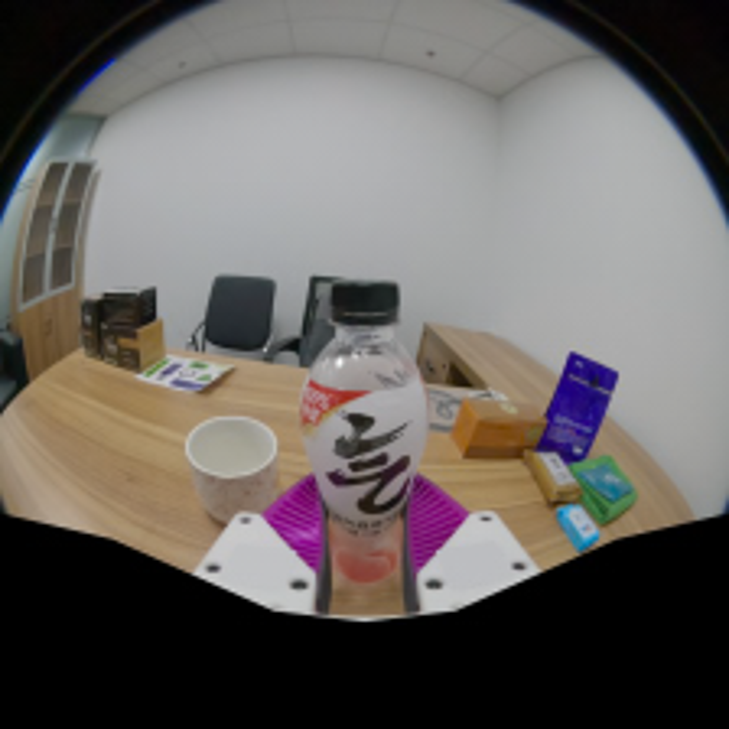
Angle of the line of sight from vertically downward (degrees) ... 69
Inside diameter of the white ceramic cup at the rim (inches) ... 3
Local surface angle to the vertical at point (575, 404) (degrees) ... 11
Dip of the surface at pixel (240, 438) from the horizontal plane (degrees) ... 79
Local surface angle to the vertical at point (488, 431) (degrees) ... 1
